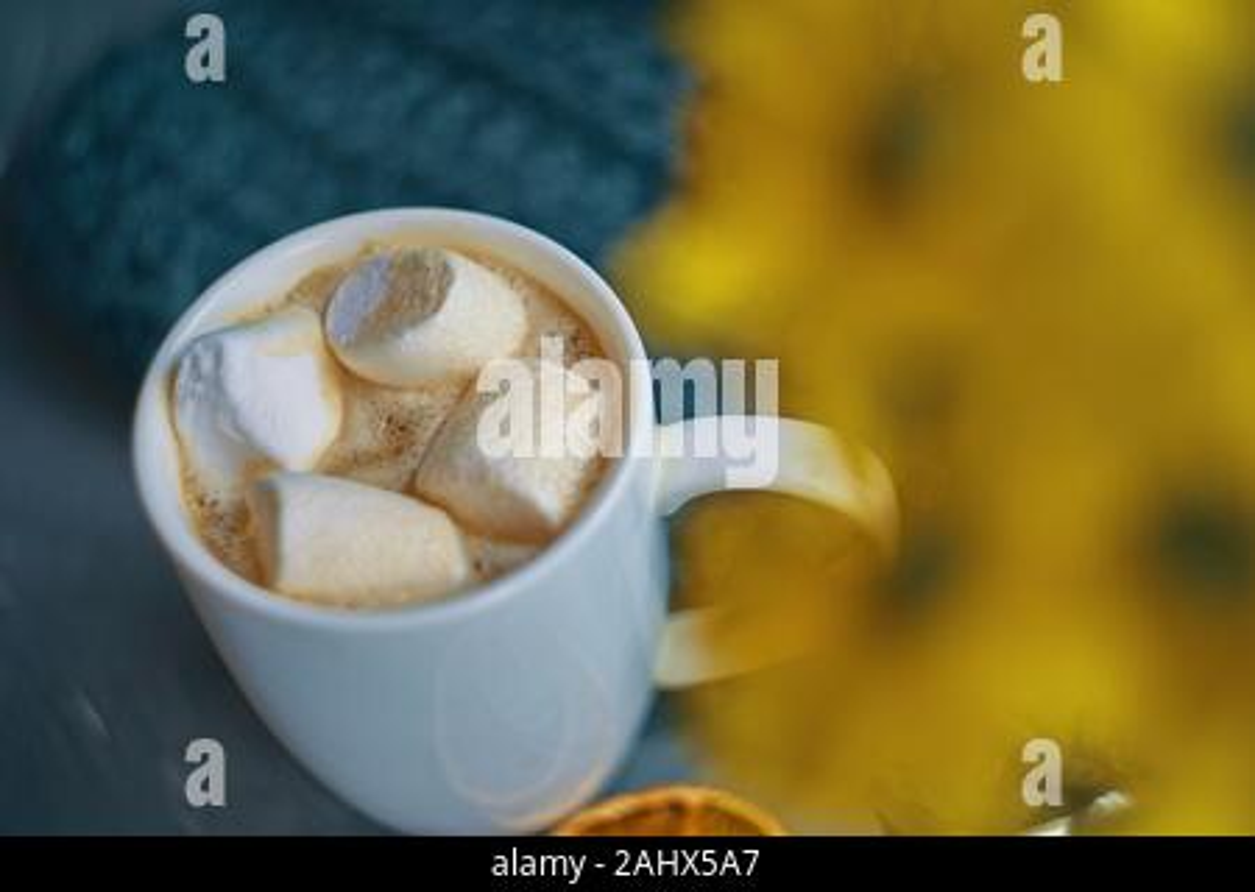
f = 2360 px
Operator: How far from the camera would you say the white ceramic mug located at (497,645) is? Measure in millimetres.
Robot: approximately 372 mm
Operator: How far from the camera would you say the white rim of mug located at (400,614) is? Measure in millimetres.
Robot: approximately 361 mm
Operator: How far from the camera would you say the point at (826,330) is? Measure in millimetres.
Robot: approximately 504 mm
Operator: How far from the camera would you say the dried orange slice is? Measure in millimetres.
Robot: approximately 441 mm
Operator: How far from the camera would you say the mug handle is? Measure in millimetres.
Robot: approximately 405 mm
